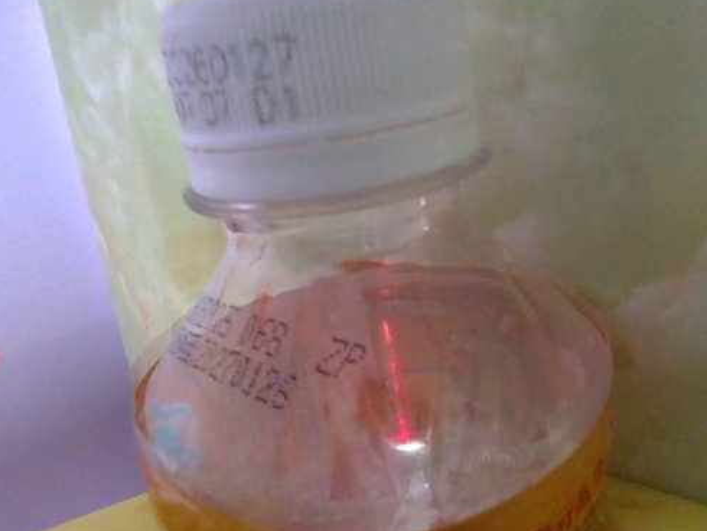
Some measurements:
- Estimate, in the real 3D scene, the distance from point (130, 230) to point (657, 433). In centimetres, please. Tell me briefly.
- Point (130, 230) and point (657, 433) sit about 18.9 centimetres from each other.
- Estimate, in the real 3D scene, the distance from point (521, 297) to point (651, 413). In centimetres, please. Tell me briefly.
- Point (521, 297) and point (651, 413) sit about 2.4 centimetres from each other.
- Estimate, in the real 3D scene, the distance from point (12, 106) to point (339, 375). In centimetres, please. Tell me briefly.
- Point (12, 106) and point (339, 375) sit about 23.2 centimetres from each other.
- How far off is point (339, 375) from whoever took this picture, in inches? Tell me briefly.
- Along the camera's viewing axis, point (339, 375) is 2.8 inches out.
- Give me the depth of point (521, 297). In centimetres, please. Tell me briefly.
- In this image, the depth of point (521, 297) is roughly 7.9 centimetres.
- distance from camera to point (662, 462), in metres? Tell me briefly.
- The estimated depth of point (662, 462) from the camera is 0.077 metres.
